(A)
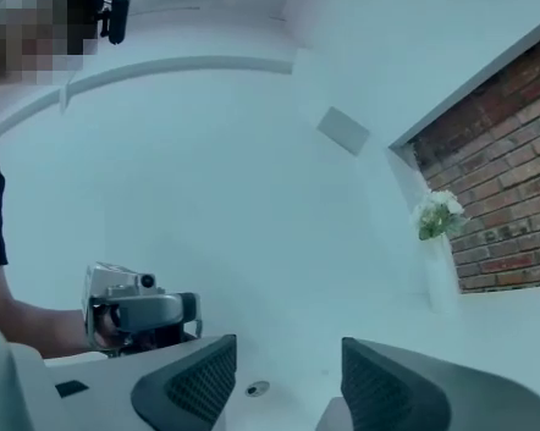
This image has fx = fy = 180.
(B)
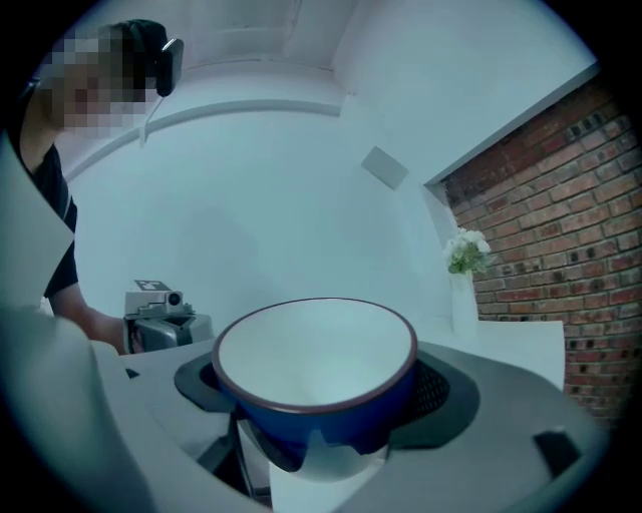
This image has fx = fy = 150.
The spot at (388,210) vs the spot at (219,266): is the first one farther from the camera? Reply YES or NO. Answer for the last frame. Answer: YES
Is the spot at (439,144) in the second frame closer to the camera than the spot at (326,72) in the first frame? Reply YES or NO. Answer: YES
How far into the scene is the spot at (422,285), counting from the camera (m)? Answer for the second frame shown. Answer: 0.646 meters
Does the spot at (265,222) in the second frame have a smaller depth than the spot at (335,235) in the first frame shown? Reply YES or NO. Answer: YES
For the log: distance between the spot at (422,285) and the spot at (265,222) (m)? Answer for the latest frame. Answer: 0.749 meters
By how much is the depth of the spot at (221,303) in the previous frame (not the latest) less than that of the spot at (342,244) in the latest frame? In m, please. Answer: 0.103 meters
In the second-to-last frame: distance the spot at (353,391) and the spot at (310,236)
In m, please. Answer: 0.567 meters
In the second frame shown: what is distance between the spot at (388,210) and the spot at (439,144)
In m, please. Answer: 0.386 meters
